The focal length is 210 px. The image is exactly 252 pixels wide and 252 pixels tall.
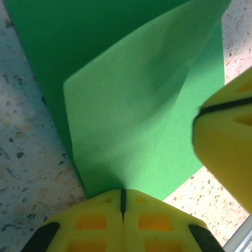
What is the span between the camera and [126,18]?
74 mm

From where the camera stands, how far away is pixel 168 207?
7.3cm

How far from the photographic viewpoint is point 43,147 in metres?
0.068

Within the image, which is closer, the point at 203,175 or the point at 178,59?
the point at 178,59

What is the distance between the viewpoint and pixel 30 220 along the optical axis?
0.072 metres

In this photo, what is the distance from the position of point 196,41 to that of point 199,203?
106 millimetres

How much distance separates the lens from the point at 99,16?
0.068m

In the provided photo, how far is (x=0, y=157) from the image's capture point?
0.061 m

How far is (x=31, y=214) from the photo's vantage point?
0.071 metres

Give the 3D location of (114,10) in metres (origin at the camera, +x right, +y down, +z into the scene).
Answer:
(-0.004, -0.040, 0.071)

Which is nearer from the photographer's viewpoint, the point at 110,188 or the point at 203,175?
the point at 110,188

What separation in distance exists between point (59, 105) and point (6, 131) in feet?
0.058

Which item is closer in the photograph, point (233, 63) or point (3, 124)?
point (3, 124)

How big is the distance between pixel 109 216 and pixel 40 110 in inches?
1.62

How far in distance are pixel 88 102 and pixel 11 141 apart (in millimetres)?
27

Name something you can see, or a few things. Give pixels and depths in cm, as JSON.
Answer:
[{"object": "sheet", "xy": [131, 115], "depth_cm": 8.1}]

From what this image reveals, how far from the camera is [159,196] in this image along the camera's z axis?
11.2cm

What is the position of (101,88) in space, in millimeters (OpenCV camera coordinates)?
(-9, -13, 71)
